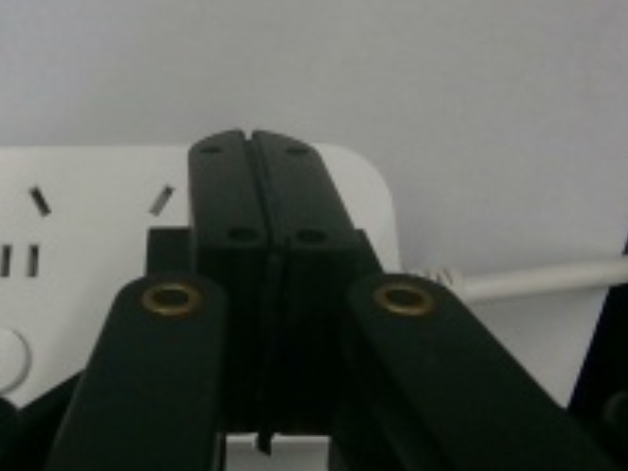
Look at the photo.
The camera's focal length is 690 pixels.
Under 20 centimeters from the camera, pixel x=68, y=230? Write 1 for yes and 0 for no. 1
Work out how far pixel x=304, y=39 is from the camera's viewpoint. about 20.8 centimeters
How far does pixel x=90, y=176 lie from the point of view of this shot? about 15.6 centimeters
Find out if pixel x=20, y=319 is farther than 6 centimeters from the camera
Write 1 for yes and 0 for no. 1
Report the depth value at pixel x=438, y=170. about 20.0 centimeters
